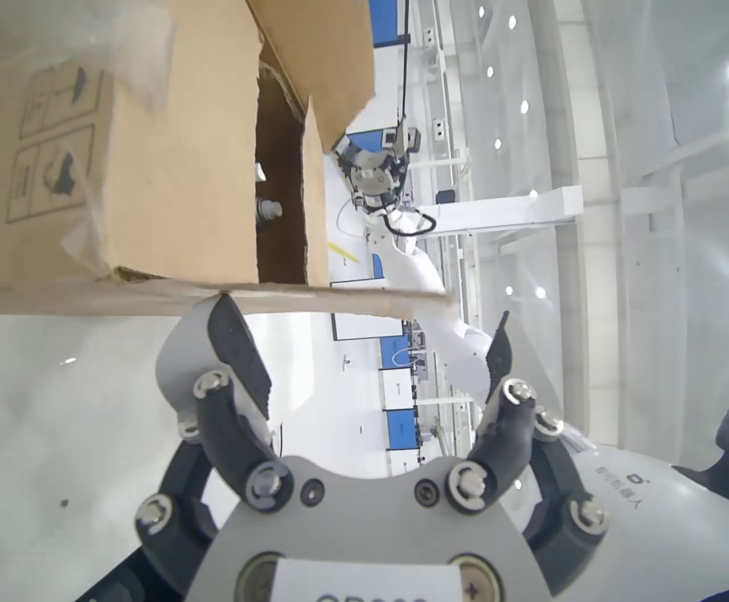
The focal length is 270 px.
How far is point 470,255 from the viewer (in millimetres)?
8239

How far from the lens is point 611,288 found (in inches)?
213.63

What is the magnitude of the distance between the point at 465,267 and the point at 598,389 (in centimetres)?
442.8

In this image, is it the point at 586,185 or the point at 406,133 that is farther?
the point at 586,185

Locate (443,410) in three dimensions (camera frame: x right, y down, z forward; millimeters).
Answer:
(1970, 2942, 7292)

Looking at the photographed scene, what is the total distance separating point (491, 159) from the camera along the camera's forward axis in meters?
7.222

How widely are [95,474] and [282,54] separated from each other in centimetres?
41.5

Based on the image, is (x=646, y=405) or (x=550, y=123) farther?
(x=550, y=123)

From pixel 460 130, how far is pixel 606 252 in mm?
4621

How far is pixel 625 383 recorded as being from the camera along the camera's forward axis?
5.038 m

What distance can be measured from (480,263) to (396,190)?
28.548ft

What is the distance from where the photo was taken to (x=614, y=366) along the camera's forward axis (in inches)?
213.25

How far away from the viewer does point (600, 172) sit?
18.642 feet

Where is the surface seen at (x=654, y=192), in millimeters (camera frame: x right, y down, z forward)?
(5381, -2070, 4726)

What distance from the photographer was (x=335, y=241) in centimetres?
386.7

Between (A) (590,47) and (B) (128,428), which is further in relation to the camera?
(A) (590,47)

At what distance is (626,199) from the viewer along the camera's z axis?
5405 millimetres
